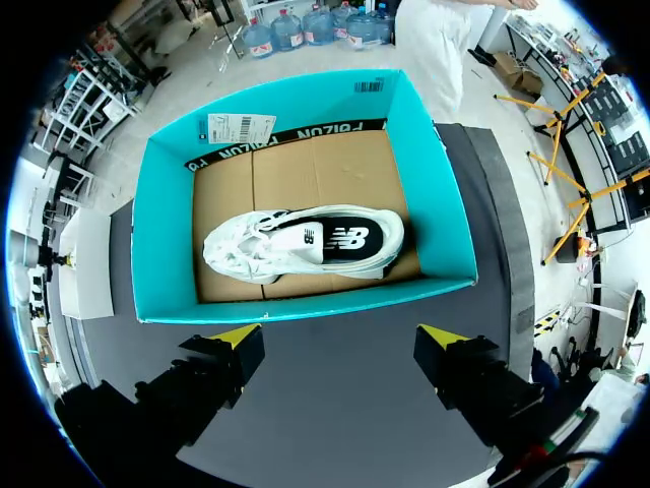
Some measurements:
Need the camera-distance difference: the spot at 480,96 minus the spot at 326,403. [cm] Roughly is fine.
92 centimeters.
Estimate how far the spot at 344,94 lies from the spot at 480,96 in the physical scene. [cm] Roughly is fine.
198 centimeters.
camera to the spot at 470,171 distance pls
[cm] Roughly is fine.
35 centimeters.
